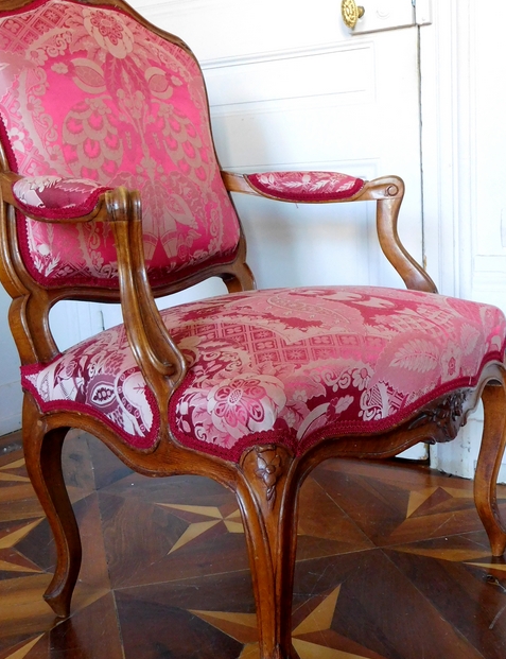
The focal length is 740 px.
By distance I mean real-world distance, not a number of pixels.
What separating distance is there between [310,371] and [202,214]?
57cm

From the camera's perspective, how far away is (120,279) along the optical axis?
2.99 feet

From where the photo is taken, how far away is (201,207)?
4.42 ft

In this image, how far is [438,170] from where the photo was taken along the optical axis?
65.0 inches

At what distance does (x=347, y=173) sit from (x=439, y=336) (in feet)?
2.78

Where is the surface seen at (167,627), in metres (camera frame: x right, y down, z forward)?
(-0.14, 0.48, 1.17)

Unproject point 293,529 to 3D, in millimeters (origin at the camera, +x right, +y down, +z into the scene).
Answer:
(47, 231, 852)

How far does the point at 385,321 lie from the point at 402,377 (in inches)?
3.6

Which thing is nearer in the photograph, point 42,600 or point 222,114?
point 42,600

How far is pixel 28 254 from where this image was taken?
1.11 metres

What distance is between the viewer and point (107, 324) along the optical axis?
220cm

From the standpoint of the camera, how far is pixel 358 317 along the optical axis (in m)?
1.00

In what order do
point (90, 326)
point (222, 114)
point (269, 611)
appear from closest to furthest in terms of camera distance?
point (269, 611), point (222, 114), point (90, 326)

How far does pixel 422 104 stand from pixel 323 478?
34.5 inches

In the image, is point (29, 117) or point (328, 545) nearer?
point (29, 117)

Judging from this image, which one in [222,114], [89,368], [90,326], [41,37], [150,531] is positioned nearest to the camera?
[89,368]

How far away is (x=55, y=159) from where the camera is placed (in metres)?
1.15

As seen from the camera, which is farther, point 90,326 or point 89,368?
point 90,326

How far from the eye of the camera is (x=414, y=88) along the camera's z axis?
5.43ft

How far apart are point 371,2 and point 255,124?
382mm

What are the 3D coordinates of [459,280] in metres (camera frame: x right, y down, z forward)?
(0.46, -0.11, 1.66)

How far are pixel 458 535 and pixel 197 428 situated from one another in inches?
30.7

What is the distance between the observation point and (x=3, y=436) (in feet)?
7.34
